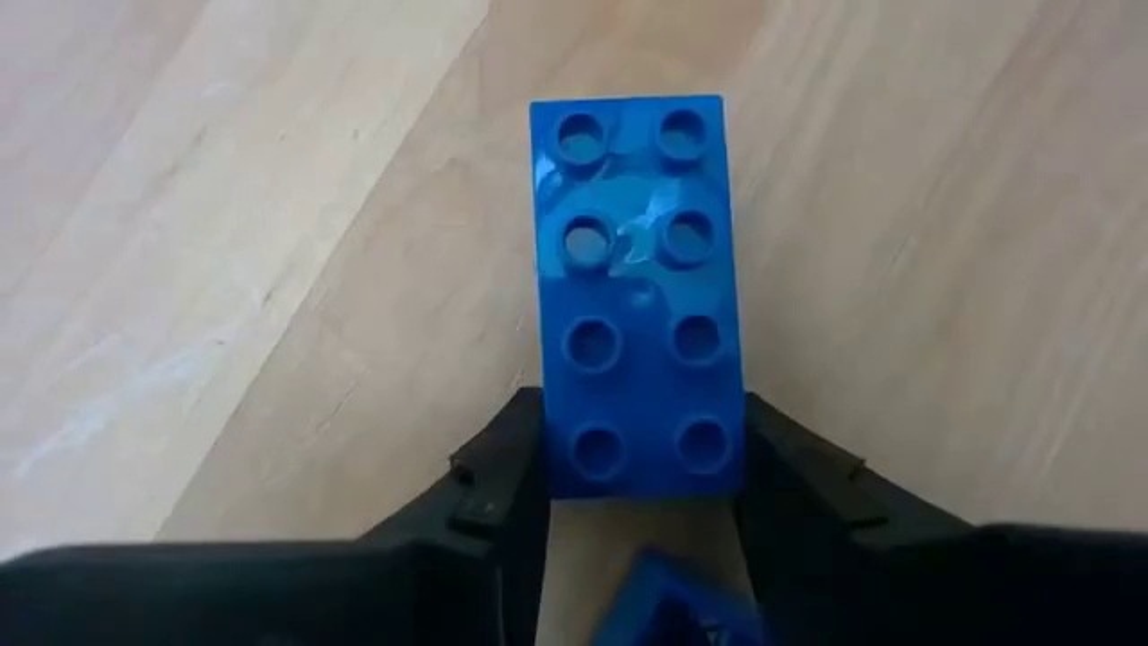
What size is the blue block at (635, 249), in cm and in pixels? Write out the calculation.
Real size: about 5.9 cm
Edge pixels: (628, 99), (648, 496)
Size in the image = sqrt((648 - 628)^2 + (496 - 99)^2) = 398 px
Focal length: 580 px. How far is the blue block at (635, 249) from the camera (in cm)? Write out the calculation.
Depth = focal length * real size / size in the image = 580 * 5.9 / 398 = 8.6 cm
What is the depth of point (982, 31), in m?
0.093
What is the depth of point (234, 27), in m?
0.094
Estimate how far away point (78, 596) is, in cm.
3.7
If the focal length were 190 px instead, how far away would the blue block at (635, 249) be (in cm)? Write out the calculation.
Depth = focal length * real size / size in the image = 190 * 5.9 / 398 = 2.8 cm
